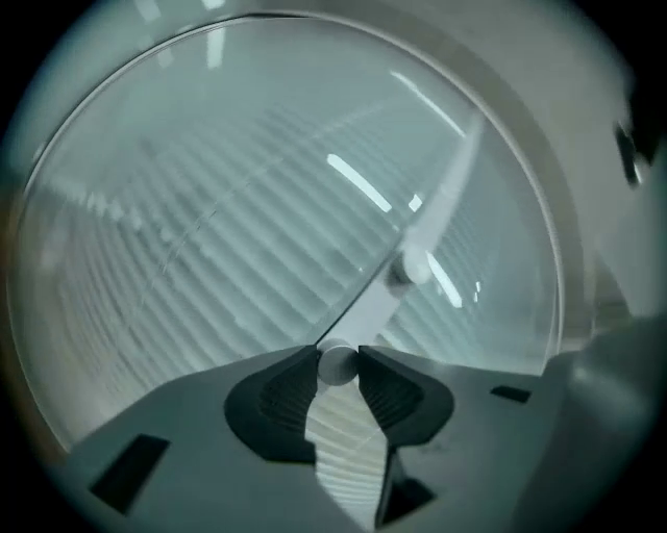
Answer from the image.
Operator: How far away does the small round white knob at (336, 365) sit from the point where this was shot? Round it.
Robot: 9 centimetres, roughly.
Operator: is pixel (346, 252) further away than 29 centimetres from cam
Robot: No
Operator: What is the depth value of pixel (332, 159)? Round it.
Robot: The camera is 17 centimetres from pixel (332, 159).
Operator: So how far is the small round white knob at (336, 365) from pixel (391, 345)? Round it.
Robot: Somewhere around 10 centimetres.
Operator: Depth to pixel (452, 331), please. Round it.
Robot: Roughly 19 centimetres from the viewpoint.
